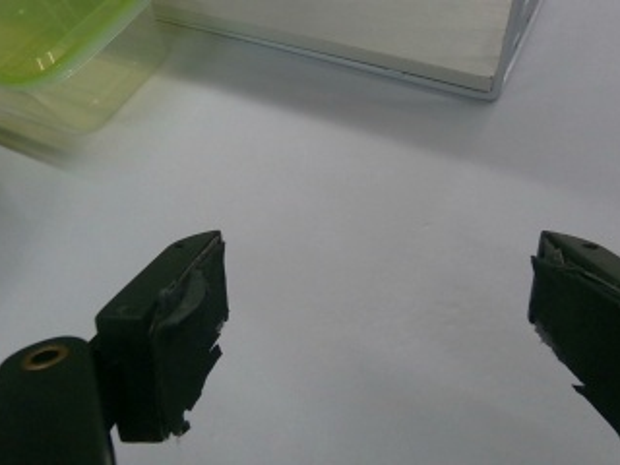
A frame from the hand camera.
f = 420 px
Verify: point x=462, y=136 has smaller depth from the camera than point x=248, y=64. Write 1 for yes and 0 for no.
1
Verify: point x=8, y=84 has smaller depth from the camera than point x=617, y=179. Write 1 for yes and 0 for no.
0
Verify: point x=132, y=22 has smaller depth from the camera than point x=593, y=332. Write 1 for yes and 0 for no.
0
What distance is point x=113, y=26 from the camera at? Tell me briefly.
Somewhere near 0.236 meters.
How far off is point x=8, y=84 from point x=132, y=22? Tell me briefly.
Best guess: 0.078 meters.
